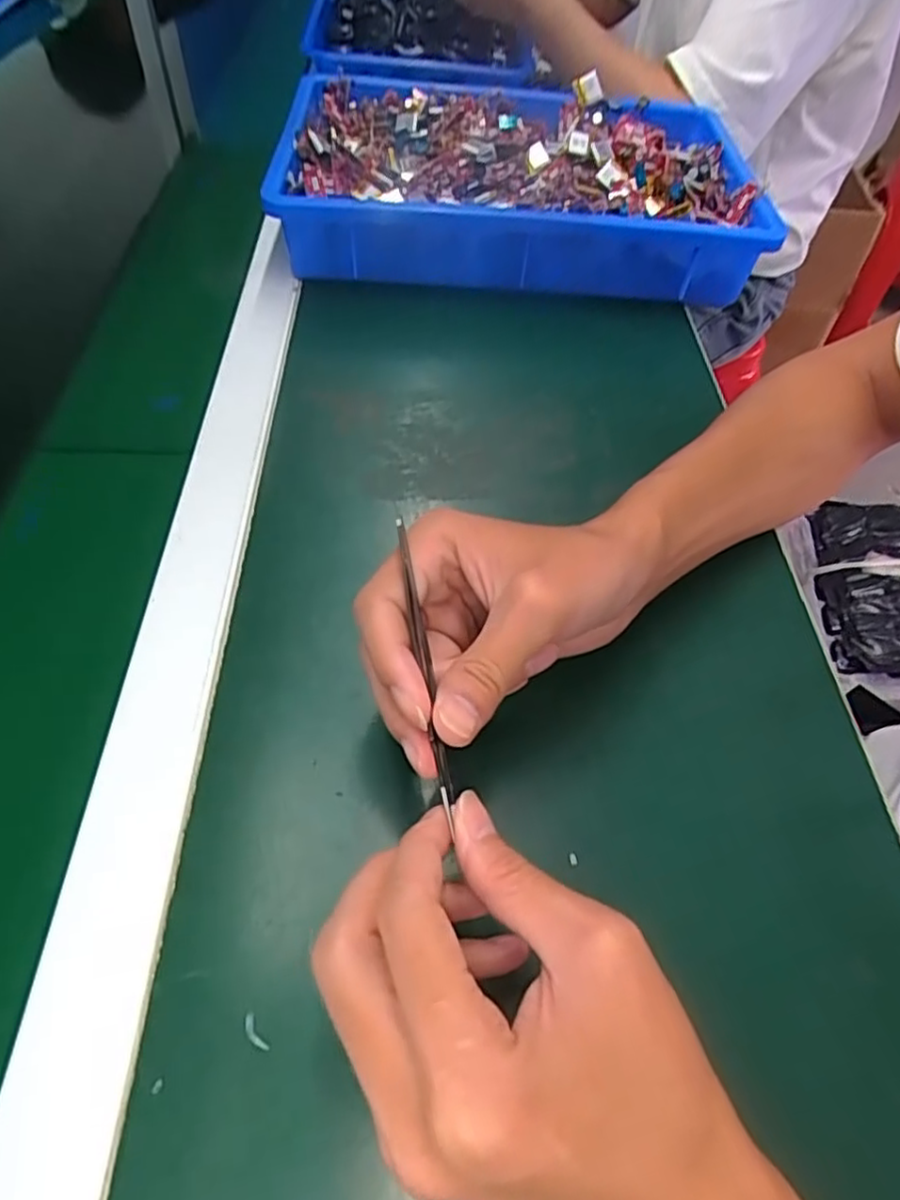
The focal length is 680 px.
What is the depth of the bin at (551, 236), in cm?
56.1
